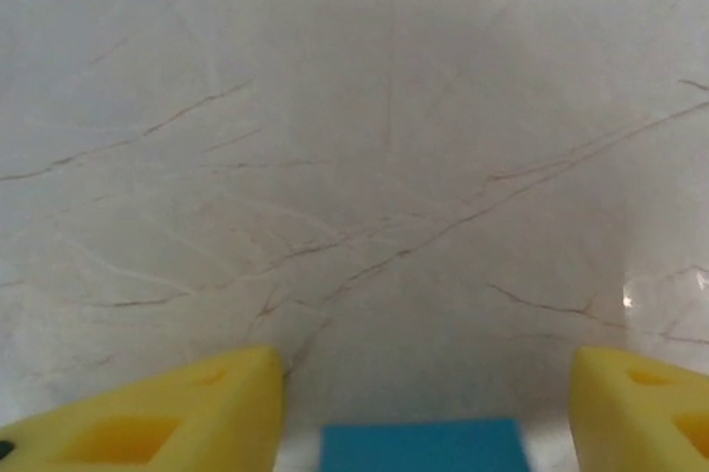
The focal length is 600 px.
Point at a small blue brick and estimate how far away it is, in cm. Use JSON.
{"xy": [430, 471], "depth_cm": 8.4}
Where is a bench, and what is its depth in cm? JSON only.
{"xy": [399, 14], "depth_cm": 8.3}
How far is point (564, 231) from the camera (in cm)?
9.2
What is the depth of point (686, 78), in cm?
8.8
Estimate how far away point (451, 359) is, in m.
0.095
